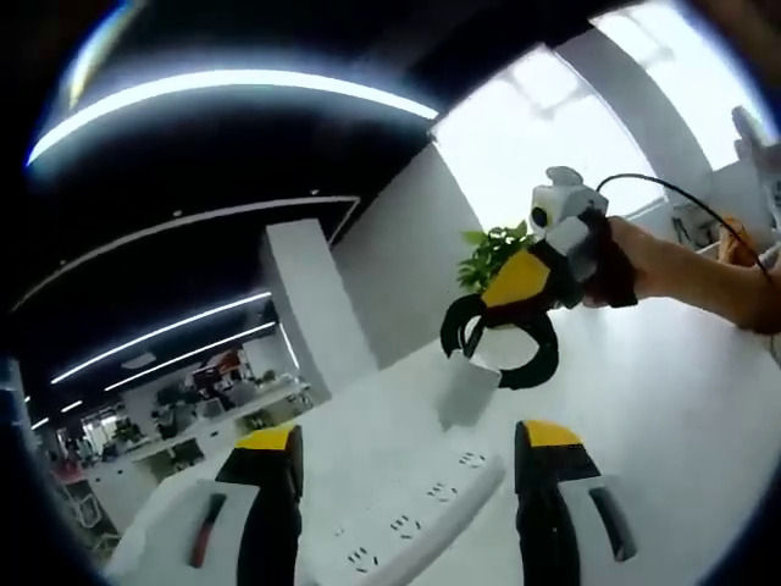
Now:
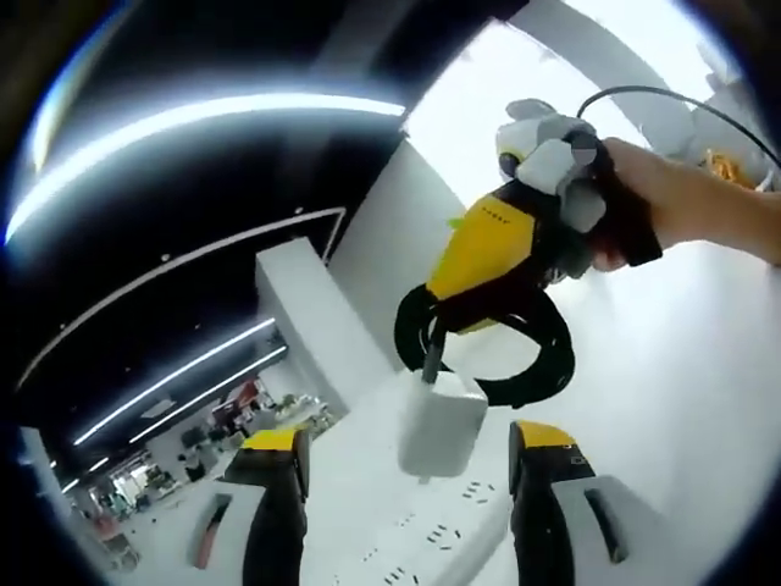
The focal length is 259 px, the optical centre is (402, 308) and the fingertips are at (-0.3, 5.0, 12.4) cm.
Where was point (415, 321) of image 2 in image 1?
[457, 320]
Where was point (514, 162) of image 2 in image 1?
[543, 218]
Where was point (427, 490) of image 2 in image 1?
[435, 447]
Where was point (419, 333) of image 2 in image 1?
[458, 329]
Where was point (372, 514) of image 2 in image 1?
[373, 477]
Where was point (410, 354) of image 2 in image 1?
[449, 341]
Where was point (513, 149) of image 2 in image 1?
[544, 207]
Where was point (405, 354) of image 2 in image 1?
[445, 341]
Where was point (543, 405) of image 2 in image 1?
[533, 389]
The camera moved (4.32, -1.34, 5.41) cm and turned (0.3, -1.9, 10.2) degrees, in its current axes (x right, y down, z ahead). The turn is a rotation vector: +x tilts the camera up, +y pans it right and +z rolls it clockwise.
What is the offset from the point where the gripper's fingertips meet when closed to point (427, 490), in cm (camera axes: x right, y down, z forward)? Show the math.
Match in image 1: (435, 447)
Lens distortion: too large to triangulate
Depth by eye ≈ 22.5 cm
Right of the camera ≈ 2.7 cm
Down from the camera ≈ 19.3 cm
From the fingertips = (right, down, depth) − fingertips = (2.7, 19.3, 22.5) − (-0.3, 5.0, 12.4) = (3.0, 14.3, 10.1) cm
Would the fingertips close on that exact spot? no
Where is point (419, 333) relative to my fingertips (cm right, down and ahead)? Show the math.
Match in image 1: (458, 329)
Lens distortion: small
Corrected for the turn = (458, 329) rotated by (-0.3, 1.9, -10.2) degrees = (470, 319)
Shift in x = 470 − 419 = 51 px
Pixels from centre = 470 − 402 = 68 px
Depth = (focal length × move right − pixels from centre × move ahead) ÷ shift = (259 × 4.32 − 68 × 5.41) ÷ 51 = (1118.88 − 367.88) ÷ 51 = 751 ÷ 51 = 14.7 cm
Right of the camera = (x − centre x) × depth ÷ focal length = (419 − 402) × 14.7 ÷ 259 = 1.0 cm
Down from the camera = (y − centre y) × depth ÷ focal length = (333 − 308) × 14.7 ÷ 259 = 1.4 cm
From the fingertips = (right, down, depth) − fingertips = (1.0, 1.4, 14.7) − (-0.3, 5.0, 12.4) = (1.3, -3.6, 2.3) cm
Would the fingertips close on that exact spot? no
